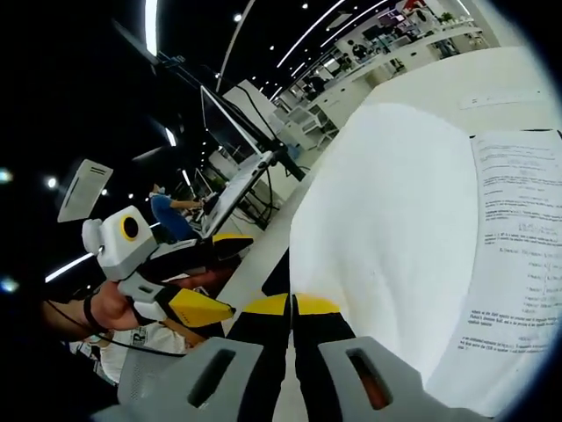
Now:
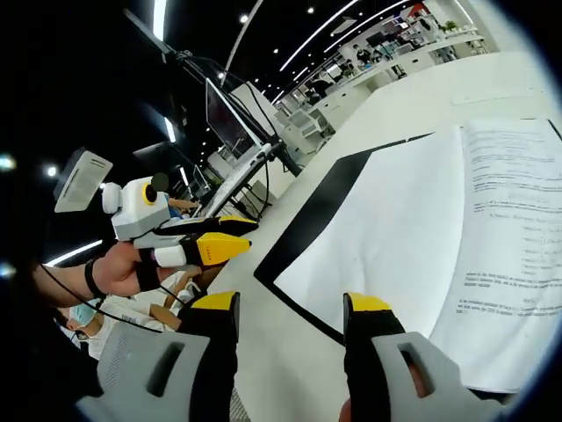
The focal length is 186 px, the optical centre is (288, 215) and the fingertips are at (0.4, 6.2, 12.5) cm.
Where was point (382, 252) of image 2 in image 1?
[394, 271]
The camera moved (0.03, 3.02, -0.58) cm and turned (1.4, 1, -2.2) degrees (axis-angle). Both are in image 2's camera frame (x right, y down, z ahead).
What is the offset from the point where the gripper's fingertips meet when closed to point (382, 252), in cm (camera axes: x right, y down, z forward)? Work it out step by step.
In image 1: (394, 271)
Lens distortion: too large to triangulate
Estimated depth ~ 15.7 cm
Right of the camera ~ 8.9 cm
Down from the camera ~ 3.5 cm
Offset = (right, down, depth) - fingertips = (8.9, 3.5, 15.7) - (0.4, 6.2, 12.5) = (8.5, -2.7, 3.2) cm
Between the fingers? no
